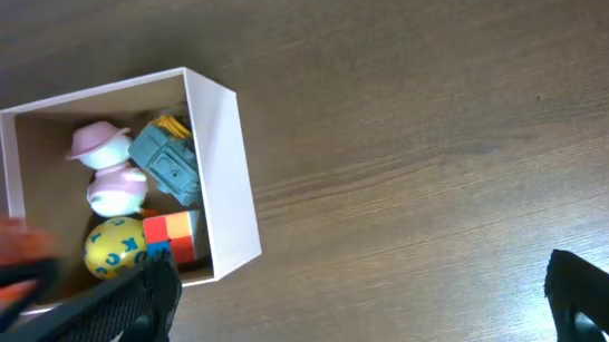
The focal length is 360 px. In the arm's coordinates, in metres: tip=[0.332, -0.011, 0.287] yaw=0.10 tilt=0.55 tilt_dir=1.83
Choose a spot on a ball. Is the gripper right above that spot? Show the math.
Ball: at (115, 245)
Where the gripper would land: (382, 203)
Offset right in the picture ~ -0.261 m
Offset up in the picture ~ -0.041 m
Picture right, in the arm's axes = (cos(yaw), sin(yaw)) = (cos(0.10), sin(0.10)) = (0.995, 0.100)
Picture up, in the arm's axes = (-sin(yaw), cos(yaw)) = (-0.100, 0.995)
Move = offset right * picture right + offset up * picture up = -0.261 * (0.995, 0.100) + (-0.041) * (-0.100, 0.995) = (-0.256, -0.067) m
Goal = tip + move = (0.332, -0.011) + (-0.256, -0.067) = (0.076, -0.078) m
Length of the move = sqrt((-0.256)**2 + (-0.067)**2) = 0.265 m
Lined up (within 0.02 m)? 0.265 >= 0.02, so no
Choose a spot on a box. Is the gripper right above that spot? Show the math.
Box: at (46, 179)
Where the gripper would land: (382, 203)
Offset right in the picture ~ -0.336 m
Offset up in the picture ~ 0.024 m
Picture right, in the arm's axes = (cos(yaw), sin(yaw)) = (cos(0.10), sin(0.10)) = (0.995, 0.100)
Picture up, in the arm's axes = (-sin(yaw), cos(yaw)) = (-0.100, 0.995)
Move = offset right * picture right + offset up * picture up = -0.336 * (0.995, 0.100) + 0.024 * (-0.100, 0.995) = (-0.337, -0.010) m
Goal = tip + move = (0.332, -0.011) + (-0.337, -0.010) = (-0.005, -0.021) m
Length of the move = sqrt((-0.337)**2 + (-0.010)**2) = 0.337 m
Lined up (within 0.02 m)? 0.337 >= 0.02, so no
